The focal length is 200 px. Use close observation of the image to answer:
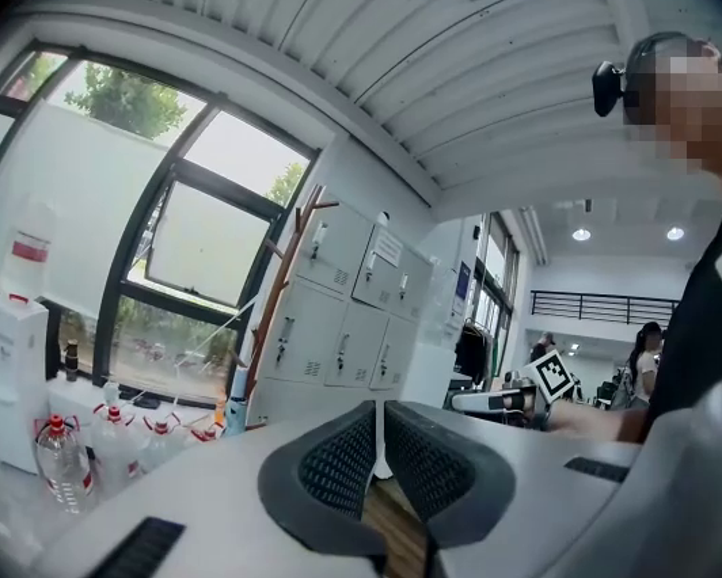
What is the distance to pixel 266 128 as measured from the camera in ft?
4.776

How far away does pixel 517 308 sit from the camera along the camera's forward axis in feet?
16.470

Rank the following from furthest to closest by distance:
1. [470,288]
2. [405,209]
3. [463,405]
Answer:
[470,288], [405,209], [463,405]

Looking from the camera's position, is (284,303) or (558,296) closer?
(284,303)

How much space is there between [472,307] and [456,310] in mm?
1168

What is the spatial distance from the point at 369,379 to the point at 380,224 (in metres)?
0.899

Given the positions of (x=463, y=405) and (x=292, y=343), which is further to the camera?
(x=292, y=343)

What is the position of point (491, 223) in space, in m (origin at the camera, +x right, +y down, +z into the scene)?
(3.005, -1.586, 4.131)

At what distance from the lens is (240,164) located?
4.629 ft

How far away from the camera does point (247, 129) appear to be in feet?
4.623

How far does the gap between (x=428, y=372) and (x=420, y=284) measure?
66.7 centimetres

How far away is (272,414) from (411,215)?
199.3cm

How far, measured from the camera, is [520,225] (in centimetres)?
447.1

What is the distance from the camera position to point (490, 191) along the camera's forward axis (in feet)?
5.361

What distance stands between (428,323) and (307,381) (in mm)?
996

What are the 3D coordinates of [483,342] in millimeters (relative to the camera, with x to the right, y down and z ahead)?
(1709, 740, 2500)

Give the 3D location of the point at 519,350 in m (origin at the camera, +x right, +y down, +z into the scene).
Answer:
(4.692, 1.804, 4.911)

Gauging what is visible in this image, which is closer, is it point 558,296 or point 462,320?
point 462,320

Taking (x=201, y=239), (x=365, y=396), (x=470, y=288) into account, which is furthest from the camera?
(x=470, y=288)

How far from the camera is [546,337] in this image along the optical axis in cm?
255.0

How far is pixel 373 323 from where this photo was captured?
113.4cm

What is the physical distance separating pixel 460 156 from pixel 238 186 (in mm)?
1879

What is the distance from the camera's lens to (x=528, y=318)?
17.674 feet
